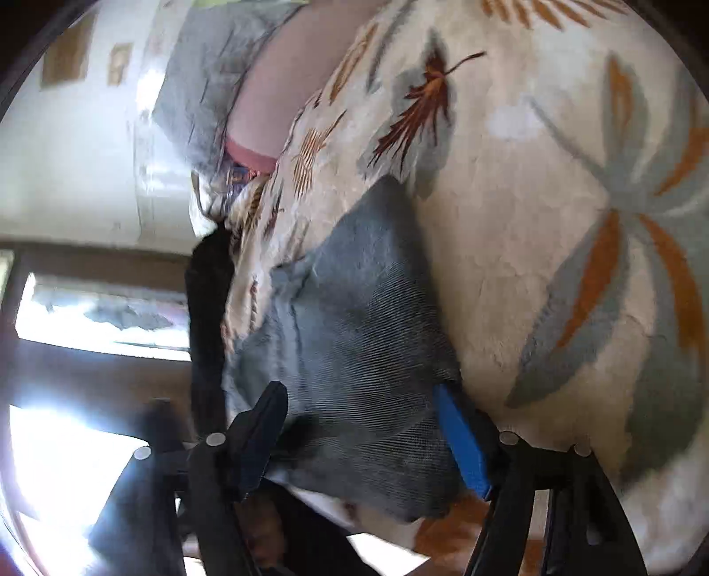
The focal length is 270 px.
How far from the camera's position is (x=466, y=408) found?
0.089 metres

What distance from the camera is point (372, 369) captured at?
14.2 centimetres

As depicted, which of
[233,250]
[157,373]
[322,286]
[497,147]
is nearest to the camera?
[497,147]

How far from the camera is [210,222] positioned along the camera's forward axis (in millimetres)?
820

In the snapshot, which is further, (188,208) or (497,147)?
(188,208)

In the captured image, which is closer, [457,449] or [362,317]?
[457,449]

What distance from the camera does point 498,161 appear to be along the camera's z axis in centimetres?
8.9

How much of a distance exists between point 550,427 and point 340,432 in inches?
4.66

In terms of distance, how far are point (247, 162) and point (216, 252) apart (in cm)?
35.2

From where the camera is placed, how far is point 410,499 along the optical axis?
0.343 feet

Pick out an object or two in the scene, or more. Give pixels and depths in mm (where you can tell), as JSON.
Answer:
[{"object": "blanket", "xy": [531, 265], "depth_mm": 78}, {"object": "bright window", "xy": [102, 319]}]

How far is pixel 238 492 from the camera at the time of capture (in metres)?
0.062

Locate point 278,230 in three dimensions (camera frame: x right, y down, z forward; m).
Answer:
(-0.121, -0.123, 0.392)

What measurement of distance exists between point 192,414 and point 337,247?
0.796 metres

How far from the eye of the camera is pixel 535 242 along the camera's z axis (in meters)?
0.077

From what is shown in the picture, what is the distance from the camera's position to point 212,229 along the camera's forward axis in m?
0.860

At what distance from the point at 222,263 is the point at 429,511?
0.932 meters

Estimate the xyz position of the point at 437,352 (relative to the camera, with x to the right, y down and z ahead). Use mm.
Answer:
(34, 18, 115)
